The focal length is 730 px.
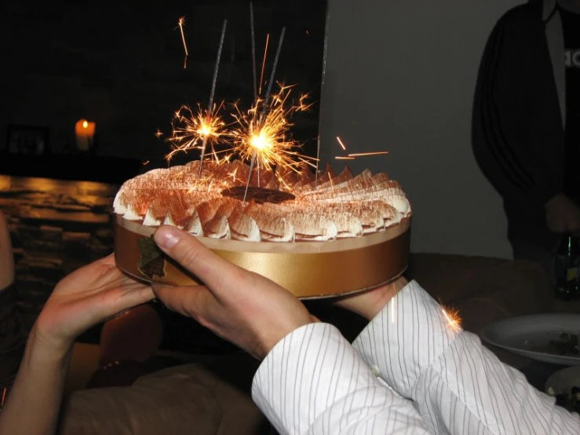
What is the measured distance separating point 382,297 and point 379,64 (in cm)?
268

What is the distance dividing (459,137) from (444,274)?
5.31ft

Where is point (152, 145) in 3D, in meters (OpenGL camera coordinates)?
(-0.65, 0.34, -3.49)

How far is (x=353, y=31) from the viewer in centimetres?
352

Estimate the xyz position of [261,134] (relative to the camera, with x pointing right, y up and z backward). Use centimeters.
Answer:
(-4, 11, -101)

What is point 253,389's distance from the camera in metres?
0.79

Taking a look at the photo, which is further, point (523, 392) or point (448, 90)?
point (448, 90)

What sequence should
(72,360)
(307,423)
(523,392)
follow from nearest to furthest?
(307,423)
(523,392)
(72,360)

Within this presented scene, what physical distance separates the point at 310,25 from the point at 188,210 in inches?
105

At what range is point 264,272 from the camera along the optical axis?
80 centimetres

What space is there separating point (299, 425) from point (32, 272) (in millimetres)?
3050

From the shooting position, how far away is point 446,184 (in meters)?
3.57

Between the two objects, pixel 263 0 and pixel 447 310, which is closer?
pixel 447 310

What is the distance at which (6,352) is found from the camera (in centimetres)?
135

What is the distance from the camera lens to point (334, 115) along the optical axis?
11.8 feet

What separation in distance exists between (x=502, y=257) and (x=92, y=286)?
9.51ft

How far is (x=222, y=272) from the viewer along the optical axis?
2.46 ft

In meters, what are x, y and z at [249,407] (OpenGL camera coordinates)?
(-0.08, -0.37, -1.44)

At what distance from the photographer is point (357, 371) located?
76cm

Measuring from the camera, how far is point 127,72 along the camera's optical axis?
11.3 feet

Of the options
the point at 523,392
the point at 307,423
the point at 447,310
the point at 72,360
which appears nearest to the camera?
the point at 307,423

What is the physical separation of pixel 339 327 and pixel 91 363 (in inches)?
55.4
